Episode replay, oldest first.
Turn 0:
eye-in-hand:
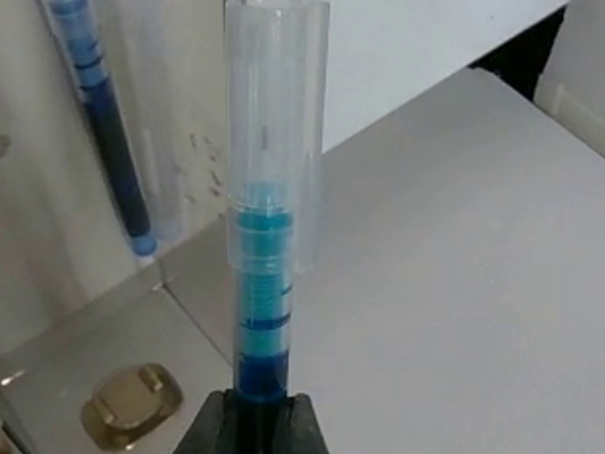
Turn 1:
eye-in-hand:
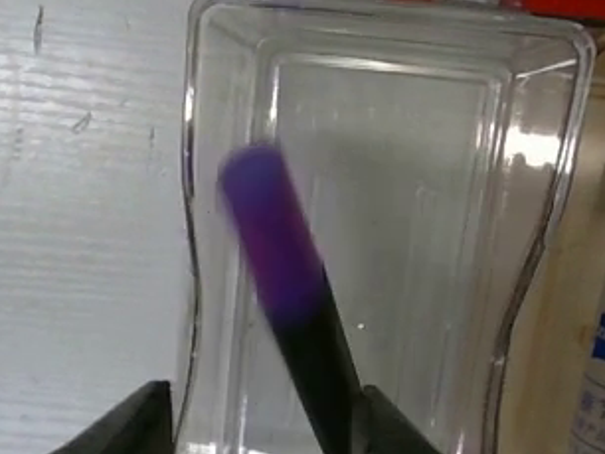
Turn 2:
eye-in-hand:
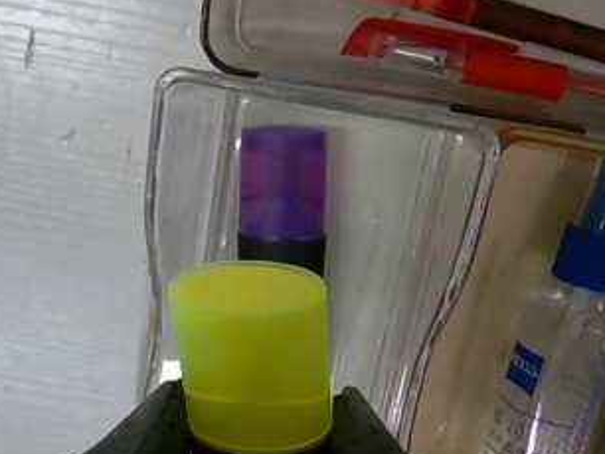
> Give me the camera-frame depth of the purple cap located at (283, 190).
approximately 23.0 centimetres
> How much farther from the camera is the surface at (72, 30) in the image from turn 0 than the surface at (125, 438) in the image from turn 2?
8.2 centimetres
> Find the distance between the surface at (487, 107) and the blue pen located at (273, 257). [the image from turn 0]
approximately 33.8 centimetres
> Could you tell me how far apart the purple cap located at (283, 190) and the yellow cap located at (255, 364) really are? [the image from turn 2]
approximately 10.8 centimetres
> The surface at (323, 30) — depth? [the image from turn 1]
approximately 21.7 centimetres
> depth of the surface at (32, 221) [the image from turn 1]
approximately 23.1 centimetres
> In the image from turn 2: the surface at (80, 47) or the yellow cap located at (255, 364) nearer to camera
the yellow cap located at (255, 364)
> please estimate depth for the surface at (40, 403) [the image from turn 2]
approximately 27.5 centimetres
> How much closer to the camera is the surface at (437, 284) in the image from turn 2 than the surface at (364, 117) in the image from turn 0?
7.4 centimetres
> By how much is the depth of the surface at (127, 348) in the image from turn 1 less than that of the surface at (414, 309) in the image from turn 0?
12.2 centimetres
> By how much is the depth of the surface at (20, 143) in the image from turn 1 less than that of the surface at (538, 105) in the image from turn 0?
21.7 centimetres
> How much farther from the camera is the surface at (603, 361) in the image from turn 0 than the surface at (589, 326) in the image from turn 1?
11.4 centimetres
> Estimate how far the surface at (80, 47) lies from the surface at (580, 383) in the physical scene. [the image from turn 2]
approximately 18.4 centimetres
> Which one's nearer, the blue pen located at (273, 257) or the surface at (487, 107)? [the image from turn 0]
the blue pen located at (273, 257)
